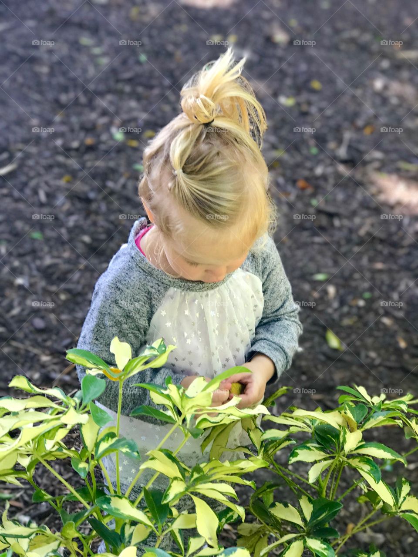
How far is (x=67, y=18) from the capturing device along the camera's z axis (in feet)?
15.3

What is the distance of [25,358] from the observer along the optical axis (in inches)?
105

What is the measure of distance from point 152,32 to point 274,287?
357 centimetres

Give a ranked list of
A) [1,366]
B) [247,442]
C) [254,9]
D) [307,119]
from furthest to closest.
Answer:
1. [254,9]
2. [307,119]
3. [1,366]
4. [247,442]

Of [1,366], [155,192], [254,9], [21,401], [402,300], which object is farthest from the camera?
[254,9]

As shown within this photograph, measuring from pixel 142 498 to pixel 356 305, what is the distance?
5.97 feet

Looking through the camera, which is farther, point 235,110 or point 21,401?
point 235,110

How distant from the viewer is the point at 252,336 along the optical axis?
5.69ft

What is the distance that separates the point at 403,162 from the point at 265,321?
2.54 meters

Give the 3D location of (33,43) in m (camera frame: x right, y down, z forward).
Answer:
(-1.26, -1.69, 4.38)

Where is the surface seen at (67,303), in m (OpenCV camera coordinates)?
(-0.68, 0.12, 2.92)

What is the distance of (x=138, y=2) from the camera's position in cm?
495

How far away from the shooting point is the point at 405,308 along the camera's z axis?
3.13m

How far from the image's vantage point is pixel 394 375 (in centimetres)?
282

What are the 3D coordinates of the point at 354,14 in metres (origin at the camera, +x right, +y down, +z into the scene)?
(1.23, -2.24, 5.16)

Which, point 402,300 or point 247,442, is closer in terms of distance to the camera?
point 247,442

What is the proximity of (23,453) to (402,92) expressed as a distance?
4.10m

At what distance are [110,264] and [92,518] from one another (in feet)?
2.22

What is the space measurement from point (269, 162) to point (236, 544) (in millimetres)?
2454

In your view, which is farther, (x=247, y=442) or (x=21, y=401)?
(x=247, y=442)

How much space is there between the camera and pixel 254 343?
1.73 meters

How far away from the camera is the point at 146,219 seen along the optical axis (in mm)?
1620

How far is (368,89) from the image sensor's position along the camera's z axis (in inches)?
176
